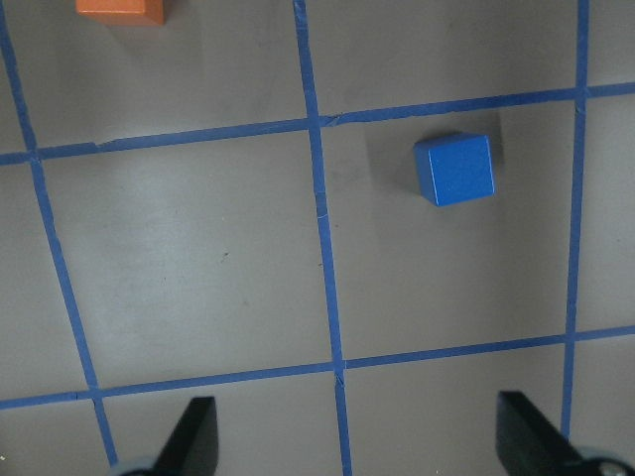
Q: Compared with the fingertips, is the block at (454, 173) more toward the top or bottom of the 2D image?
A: top
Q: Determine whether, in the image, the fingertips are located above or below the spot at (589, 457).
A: above
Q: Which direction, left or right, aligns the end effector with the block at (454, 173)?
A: right
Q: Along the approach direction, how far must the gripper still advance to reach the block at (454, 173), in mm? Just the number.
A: 220
